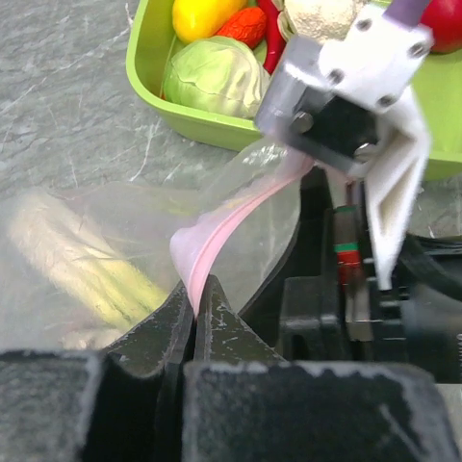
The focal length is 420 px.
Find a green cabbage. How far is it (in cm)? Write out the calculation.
Location: (217, 77)
Opposite edges: (208, 110), (226, 37)
Apparent size = sqrt((226 - 208)^2 + (110 - 37)^2) = 75 px
True size: about 6.7 cm
Distance = focal length * true size / apparent size = 420 * 6.7 / 75 = 37.5 cm
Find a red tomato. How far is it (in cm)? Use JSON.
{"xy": [460, 23], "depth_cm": 40.6}
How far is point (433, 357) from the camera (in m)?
0.147
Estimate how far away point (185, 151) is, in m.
0.425
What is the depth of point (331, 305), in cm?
12.9
